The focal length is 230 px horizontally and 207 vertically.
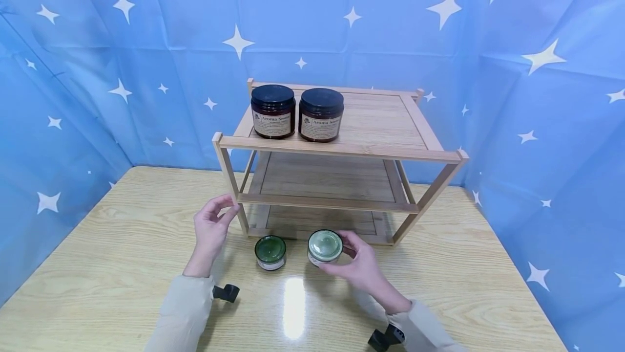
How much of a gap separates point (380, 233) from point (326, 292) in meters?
0.19

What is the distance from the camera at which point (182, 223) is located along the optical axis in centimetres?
54.9

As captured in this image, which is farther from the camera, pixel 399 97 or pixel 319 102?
pixel 399 97

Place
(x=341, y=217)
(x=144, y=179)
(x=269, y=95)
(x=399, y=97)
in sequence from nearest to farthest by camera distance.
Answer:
(x=269, y=95) < (x=399, y=97) < (x=341, y=217) < (x=144, y=179)

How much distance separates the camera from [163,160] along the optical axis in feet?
2.21

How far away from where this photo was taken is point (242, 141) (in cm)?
31.3

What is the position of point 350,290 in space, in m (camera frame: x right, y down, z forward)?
(0.086, 0.246, 0.446)

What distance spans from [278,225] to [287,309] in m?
0.19

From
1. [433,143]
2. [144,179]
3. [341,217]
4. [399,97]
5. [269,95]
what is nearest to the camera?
[269,95]

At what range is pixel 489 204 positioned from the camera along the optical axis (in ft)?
1.90

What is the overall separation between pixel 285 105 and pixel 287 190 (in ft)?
0.63

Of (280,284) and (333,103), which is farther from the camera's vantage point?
(280,284)

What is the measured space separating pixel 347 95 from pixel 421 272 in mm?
429

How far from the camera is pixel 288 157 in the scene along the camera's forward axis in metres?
0.51

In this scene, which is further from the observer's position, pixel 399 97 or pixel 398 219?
pixel 398 219

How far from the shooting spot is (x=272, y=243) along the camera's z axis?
45.1cm

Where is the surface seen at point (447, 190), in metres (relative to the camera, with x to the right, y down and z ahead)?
(0.409, 0.047, 0.666)

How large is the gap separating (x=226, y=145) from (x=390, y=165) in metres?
0.35

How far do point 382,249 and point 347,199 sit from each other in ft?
0.59

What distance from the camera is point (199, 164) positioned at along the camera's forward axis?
68.2 centimetres

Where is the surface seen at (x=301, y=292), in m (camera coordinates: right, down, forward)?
(-0.008, 0.248, 0.442)

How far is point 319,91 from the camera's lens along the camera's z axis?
313mm

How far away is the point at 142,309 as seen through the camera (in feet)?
1.35
